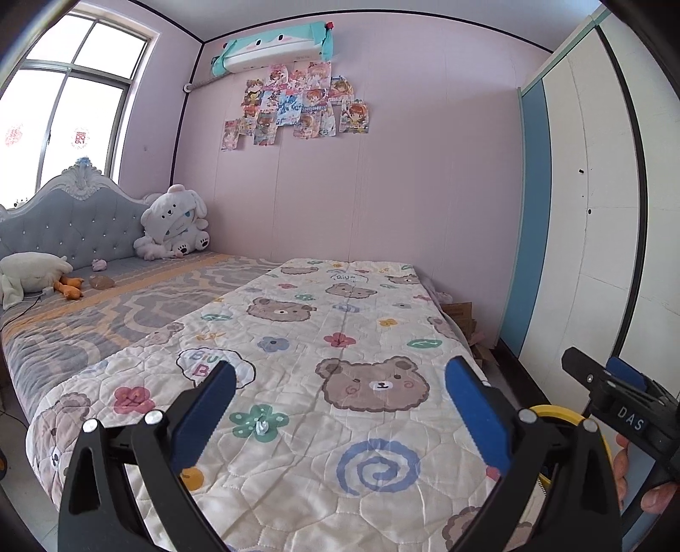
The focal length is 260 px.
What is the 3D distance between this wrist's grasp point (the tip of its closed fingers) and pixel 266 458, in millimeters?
267

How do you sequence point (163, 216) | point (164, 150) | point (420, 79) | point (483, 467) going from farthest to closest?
point (164, 150) > point (163, 216) > point (420, 79) > point (483, 467)

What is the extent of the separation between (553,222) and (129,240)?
2.874 metres

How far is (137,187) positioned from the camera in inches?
63.72

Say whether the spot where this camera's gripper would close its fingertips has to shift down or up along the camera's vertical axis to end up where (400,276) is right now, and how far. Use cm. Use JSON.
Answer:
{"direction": "up", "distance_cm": 11.1}

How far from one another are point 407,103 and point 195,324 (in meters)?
1.872

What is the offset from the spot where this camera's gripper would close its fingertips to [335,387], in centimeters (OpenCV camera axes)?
(-0.9, 15.4, 34.2)

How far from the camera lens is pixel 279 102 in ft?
5.397

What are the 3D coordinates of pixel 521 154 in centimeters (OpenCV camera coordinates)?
(132.2, -98.2, 137.5)

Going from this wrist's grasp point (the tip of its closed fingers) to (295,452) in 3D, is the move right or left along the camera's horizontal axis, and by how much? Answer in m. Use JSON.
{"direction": "left", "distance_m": 0.061}

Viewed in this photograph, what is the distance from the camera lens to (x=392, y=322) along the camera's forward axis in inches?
33.20

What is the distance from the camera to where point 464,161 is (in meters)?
1.503

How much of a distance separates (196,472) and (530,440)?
34.9 cm

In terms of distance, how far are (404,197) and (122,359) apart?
1735 mm

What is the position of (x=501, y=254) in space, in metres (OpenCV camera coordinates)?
(1.147, -0.246, 1.589)

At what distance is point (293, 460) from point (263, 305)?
659 mm

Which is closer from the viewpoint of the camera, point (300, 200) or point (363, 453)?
point (363, 453)

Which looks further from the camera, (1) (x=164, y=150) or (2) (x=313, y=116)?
(1) (x=164, y=150)

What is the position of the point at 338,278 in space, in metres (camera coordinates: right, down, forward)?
(-0.008, -0.057, 1.427)

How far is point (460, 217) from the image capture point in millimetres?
1606

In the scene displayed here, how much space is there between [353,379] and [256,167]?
186.5 cm

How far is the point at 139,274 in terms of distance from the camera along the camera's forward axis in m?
1.215

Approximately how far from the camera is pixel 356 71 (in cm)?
147.4

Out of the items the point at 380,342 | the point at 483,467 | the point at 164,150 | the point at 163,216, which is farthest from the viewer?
the point at 164,150

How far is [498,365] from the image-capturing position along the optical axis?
160.2cm

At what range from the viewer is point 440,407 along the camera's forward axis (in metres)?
0.420

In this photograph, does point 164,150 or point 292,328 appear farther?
point 164,150
